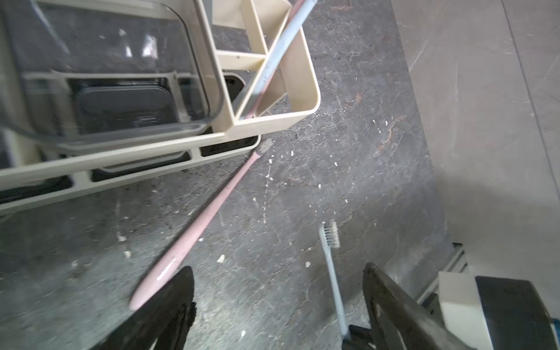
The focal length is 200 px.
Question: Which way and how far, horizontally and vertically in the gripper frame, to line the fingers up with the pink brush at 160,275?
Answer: Left 9.9 cm / down 6.1 cm.

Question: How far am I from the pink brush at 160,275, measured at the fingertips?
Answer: 12.5 cm.

